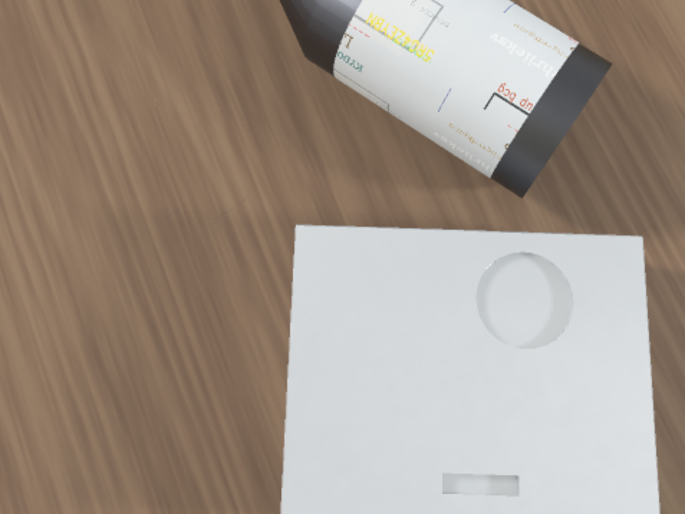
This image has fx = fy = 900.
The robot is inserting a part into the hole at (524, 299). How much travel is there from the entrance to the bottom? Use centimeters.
~0.4 cm

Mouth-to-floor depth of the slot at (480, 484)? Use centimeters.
~0.5 cm

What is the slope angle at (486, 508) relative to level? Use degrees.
~0 degrees

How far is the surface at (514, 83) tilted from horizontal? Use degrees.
~15 degrees

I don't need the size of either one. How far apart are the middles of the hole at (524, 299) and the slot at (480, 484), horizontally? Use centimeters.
~6.7 cm

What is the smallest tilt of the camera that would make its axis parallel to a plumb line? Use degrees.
~12 degrees

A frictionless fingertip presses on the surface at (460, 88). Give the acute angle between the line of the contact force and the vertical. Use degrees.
~37 degrees

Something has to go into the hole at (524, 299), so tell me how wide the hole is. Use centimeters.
~3.6 cm

